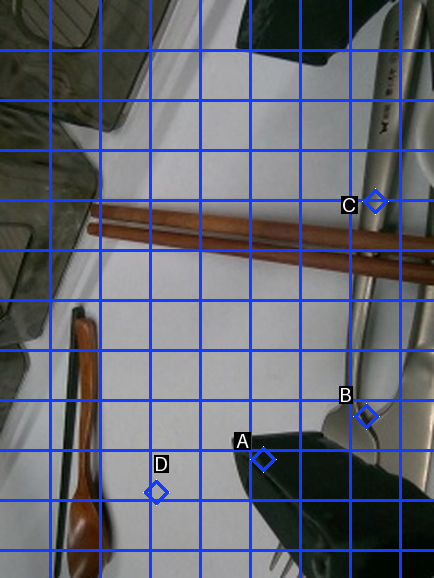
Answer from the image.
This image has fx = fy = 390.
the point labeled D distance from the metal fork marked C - 19.5 cm.
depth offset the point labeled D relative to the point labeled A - 15.1 cm.
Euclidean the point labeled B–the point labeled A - 7.7 cm.
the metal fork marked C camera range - 12.5 cm.
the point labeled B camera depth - 13.6 cm.
